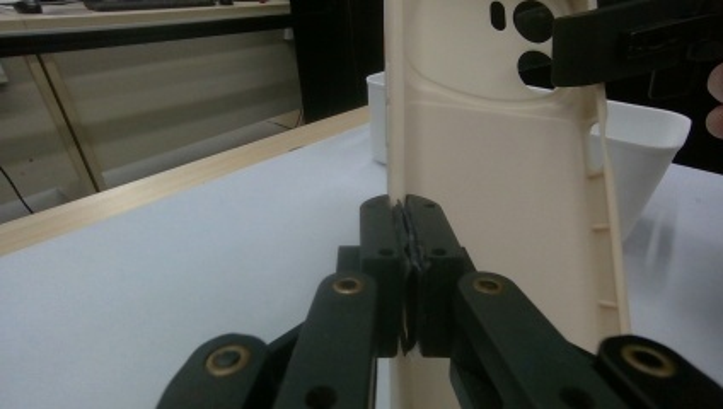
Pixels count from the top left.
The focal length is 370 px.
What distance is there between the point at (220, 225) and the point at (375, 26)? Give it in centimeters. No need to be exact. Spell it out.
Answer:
one hundred nineteen centimetres
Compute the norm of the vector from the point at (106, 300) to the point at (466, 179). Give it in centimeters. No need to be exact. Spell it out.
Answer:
twenty-six centimetres
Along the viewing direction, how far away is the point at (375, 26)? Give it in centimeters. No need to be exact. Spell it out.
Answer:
one hundred thirty centimetres
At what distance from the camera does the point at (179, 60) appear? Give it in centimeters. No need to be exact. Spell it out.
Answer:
one hundred thirty-six centimetres
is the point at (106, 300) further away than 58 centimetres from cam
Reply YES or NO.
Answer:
NO
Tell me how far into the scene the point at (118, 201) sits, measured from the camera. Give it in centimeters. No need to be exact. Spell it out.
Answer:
thirty-nine centimetres
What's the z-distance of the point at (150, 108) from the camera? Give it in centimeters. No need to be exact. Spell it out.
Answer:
one hundred thirty-five centimetres
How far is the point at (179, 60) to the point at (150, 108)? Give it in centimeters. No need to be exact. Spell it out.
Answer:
twenty-one centimetres
